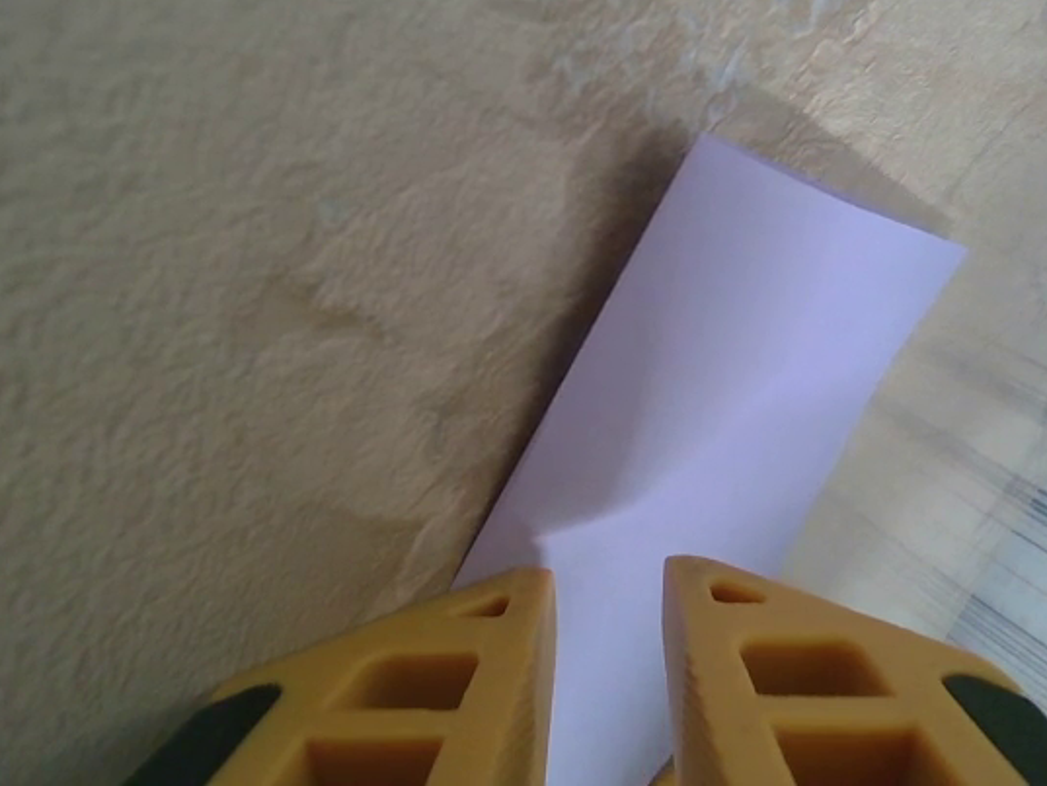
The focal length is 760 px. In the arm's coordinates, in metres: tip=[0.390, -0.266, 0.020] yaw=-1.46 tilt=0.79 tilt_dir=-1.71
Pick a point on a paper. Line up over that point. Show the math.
Paper: pixel (765, 303)
Going straight down, the gripper lands at: (595, 585)
Offset right in the picture ≈ 0.021 m
Offset up in the picture ≈ 0.035 m
Picture right, in the arm's axes = (cos(yaw), sin(yaw)) = (cos(-1.46), sin(-1.46)) = (0.111, -0.994)
Picture up, in the arm's axes = (-sin(yaw), cos(yaw)) = (0.994, 0.111)
Move = offset right × picture right + offset up × picture up = 0.021 × (0.111, -0.994) + 0.035 × (0.994, 0.111) = (0.037, -0.017) m
Target = tip + move = (0.390, -0.266) + (0.037, -0.017) = (0.427, -0.283) m
Length of the move = √(0.037² + (-0.017)²) = 0.041 m
Lined up before moving (within 0.02 m)? 0.041 ≥ 0.02, so no
